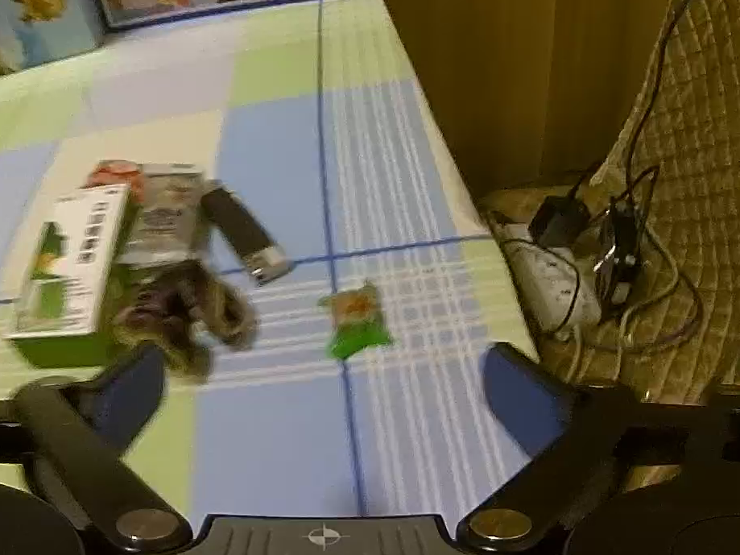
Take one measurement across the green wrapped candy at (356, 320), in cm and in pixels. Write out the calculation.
True size ≈ 2.8 cm
Edges: (332, 329), (382, 312)
Size in pixels = √((382 − 332)² + (329 − 312)²) = 53 px
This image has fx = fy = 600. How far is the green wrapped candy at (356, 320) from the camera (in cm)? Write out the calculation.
Distance from the camera = focal length × true size ÷ size in pixels = 600 × 2.8 ÷ 53 = 31.7 cm
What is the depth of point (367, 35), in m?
0.534
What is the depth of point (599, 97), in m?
0.856
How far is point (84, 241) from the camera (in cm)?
33.5
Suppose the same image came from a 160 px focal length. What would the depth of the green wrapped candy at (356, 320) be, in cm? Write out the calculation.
Distance from the camera = focal length × true size ÷ size in pixels = 160 × 2.8 ÷ 53 = 8.5 cm
